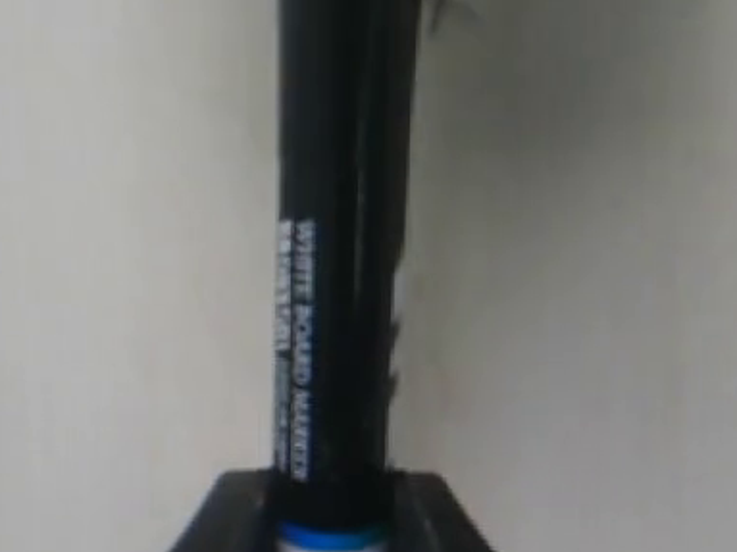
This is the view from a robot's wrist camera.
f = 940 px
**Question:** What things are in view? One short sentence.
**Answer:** A black whiteboard marker with a blue band near one end and dark gripper fingers are in view.

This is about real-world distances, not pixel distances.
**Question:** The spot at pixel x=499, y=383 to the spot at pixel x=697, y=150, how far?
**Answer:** about 1.6 inches

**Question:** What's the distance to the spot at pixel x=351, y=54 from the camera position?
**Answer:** about 3.5 inches

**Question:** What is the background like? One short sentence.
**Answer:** It is a plain, pale greyish surface with some shadow on it.

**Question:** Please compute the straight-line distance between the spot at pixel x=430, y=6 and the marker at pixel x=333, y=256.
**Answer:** about 1.7 inches

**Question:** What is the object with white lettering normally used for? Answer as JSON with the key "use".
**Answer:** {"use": "writing on a whiteboard"}

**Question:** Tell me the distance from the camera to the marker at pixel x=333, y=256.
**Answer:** about 3.7 inches

